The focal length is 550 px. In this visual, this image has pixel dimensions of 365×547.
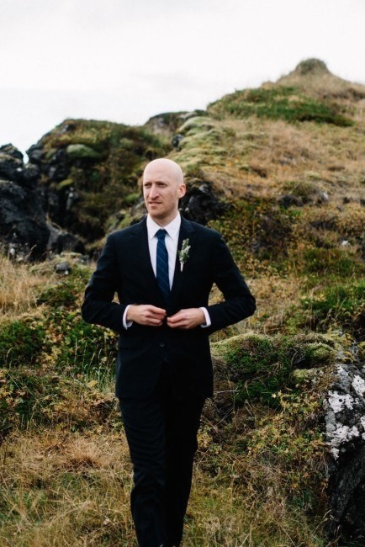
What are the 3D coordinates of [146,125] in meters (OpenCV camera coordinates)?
(-1.59, -6.57, 23.79)

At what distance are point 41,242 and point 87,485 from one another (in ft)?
29.6

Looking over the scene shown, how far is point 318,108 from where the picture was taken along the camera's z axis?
2383cm

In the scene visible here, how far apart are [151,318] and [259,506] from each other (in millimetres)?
2261

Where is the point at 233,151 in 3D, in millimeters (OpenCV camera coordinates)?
(1524, -3673, 16119)

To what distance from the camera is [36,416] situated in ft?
19.1

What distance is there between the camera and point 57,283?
27.5ft

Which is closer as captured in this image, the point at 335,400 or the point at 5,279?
the point at 335,400

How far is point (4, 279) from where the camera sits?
8.85 metres

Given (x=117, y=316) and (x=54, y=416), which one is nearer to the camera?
(x=117, y=316)

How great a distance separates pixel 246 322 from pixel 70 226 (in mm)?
8919

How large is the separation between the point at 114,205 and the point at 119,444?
11080 millimetres

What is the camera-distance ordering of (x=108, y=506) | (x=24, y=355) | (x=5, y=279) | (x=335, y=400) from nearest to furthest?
1. (x=108, y=506)
2. (x=335, y=400)
3. (x=24, y=355)
4. (x=5, y=279)

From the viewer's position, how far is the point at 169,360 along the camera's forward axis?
362cm

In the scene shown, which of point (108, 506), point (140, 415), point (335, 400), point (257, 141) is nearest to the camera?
point (140, 415)

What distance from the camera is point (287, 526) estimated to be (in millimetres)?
4539

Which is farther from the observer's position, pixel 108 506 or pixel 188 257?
pixel 108 506

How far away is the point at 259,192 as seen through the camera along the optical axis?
12523 millimetres

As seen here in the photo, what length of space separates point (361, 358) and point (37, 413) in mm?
3431

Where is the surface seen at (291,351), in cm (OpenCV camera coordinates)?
(123, 87, 629)

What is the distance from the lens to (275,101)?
24396 mm

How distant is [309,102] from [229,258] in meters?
22.6

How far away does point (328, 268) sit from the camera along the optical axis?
9.91 m
